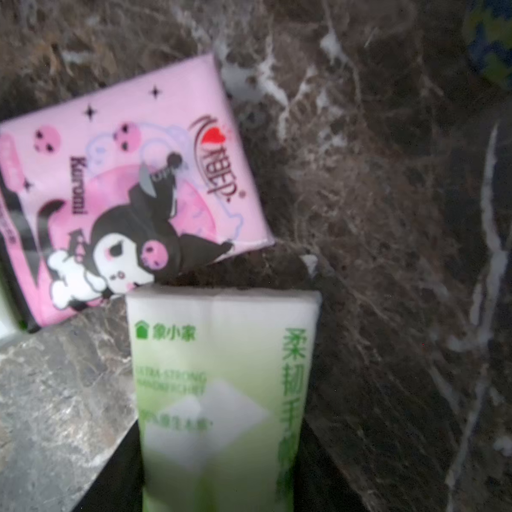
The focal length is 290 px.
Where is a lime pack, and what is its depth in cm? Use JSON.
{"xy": [218, 399], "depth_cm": 7.4}
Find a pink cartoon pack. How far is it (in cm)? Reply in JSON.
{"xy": [121, 190], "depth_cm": 7.6}
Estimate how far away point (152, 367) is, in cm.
7.5
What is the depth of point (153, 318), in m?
0.075
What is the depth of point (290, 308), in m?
0.073
